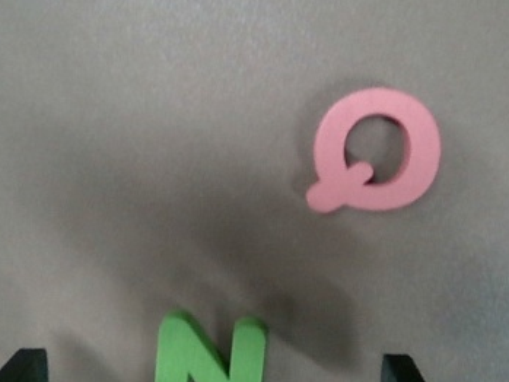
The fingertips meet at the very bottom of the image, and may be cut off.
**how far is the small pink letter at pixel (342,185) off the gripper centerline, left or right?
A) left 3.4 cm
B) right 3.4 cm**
B) right 3.4 cm

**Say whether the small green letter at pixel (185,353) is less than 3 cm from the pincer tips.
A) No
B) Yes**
B) Yes

